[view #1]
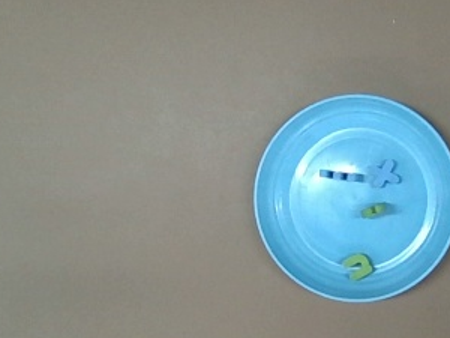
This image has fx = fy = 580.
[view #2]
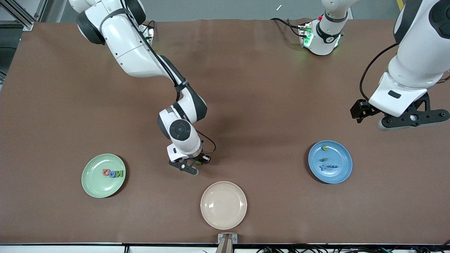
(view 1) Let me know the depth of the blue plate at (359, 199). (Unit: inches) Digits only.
22.2
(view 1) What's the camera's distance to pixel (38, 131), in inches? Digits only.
27.6
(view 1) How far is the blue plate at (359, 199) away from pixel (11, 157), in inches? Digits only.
16.2
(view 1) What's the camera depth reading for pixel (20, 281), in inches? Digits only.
28.0
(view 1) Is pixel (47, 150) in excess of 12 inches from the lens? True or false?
True
